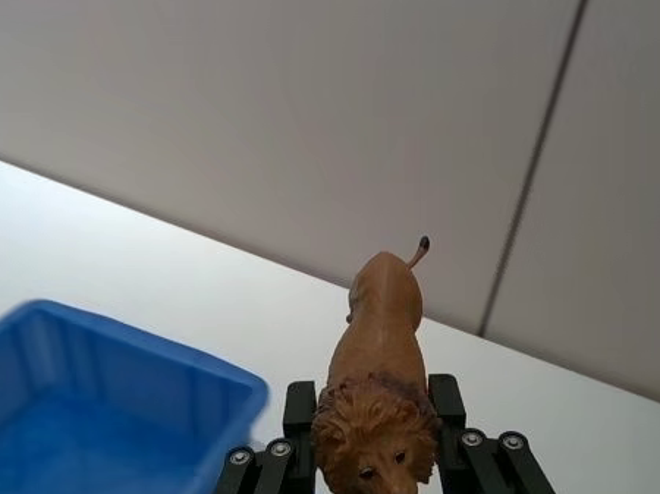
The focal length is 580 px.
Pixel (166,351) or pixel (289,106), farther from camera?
pixel (289,106)
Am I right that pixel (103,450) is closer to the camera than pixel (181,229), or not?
yep
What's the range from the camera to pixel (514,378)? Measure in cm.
46.3 cm
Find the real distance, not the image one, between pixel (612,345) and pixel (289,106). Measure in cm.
33.6 cm
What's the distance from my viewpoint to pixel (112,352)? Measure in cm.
36.9 cm
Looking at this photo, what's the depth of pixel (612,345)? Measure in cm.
46.0 cm
